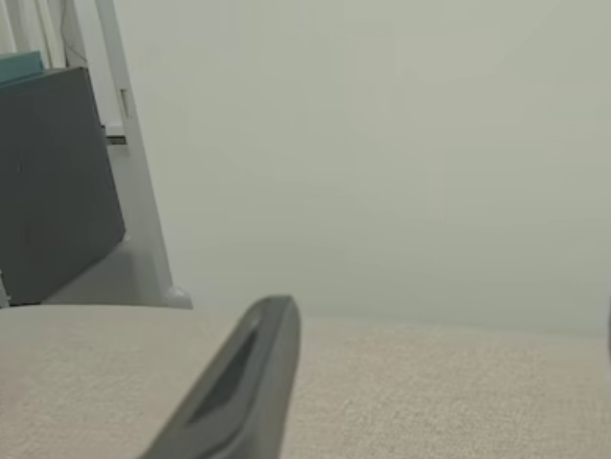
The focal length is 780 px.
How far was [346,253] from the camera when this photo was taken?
90.5 cm

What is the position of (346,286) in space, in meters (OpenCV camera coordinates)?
(0.049, 0.069, 0.919)

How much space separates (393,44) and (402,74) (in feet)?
0.102

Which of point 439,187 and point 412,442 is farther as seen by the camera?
point 439,187

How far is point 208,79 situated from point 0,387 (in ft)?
1.553

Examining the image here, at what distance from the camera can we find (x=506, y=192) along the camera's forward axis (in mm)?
779

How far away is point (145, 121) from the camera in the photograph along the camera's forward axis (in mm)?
977

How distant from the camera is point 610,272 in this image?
745mm

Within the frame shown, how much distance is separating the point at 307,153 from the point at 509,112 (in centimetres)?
24.0

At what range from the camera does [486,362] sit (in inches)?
18.68

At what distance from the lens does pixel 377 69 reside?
0.807 metres

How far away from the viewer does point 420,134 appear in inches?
31.72

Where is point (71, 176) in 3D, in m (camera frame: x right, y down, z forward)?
(-0.529, -0.119, 1.927)

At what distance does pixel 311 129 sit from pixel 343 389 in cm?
45.7

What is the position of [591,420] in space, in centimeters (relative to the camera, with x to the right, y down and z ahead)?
(14.7, 10.0, 38.3)

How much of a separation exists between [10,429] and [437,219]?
48.4 cm

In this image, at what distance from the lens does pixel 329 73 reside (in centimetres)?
83.7

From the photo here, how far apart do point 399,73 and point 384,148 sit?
8.3 cm

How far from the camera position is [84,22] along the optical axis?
327.1 cm
